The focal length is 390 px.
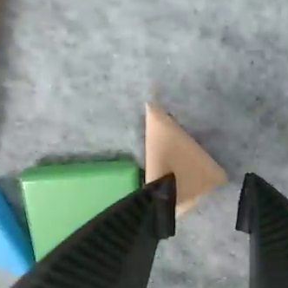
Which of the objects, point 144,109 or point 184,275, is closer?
point 144,109

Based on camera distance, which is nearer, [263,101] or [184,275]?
[263,101]

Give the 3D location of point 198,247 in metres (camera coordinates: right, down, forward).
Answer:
(0.019, 0.036, 0.141)

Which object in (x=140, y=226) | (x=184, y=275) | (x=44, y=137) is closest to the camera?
(x=140, y=226)

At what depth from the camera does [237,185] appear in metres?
0.128

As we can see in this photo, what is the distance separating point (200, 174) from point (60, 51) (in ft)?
0.179

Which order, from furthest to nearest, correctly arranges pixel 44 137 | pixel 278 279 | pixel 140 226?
pixel 44 137, pixel 140 226, pixel 278 279

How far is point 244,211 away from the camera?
11.2cm

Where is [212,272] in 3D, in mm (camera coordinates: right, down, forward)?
(25, 47, 145)

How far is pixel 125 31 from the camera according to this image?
108 millimetres

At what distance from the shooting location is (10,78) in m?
0.118

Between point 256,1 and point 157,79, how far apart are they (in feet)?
0.114

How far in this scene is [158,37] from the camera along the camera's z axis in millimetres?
108

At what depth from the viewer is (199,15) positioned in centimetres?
10.4

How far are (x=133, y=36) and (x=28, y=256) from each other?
82mm

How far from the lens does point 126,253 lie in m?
0.095

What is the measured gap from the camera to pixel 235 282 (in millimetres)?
146

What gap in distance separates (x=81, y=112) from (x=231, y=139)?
0.047 metres

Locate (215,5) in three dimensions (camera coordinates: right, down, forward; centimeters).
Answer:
(1.9, -3.7, 10.2)

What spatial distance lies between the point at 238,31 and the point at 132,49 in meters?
0.030

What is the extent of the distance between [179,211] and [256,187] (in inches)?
1.04

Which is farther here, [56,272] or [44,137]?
[44,137]

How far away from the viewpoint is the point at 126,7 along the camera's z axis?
105mm
